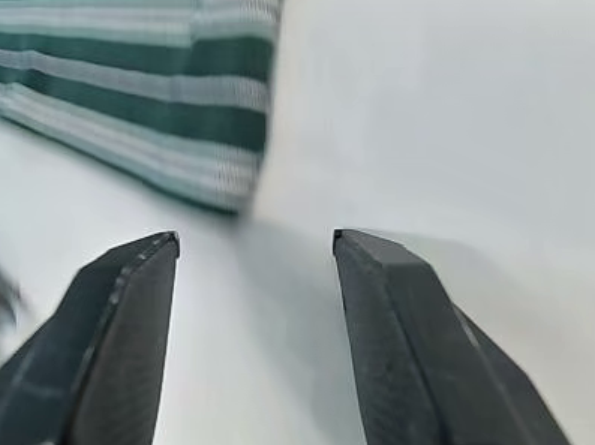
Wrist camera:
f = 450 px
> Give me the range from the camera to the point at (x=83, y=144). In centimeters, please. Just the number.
15.5
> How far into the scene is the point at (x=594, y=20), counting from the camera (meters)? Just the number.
0.078
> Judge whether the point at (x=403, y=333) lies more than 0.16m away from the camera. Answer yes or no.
No
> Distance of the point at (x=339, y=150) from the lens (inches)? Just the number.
4.0
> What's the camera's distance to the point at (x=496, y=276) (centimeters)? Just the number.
8.3
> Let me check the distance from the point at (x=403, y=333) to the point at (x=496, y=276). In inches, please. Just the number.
1.0
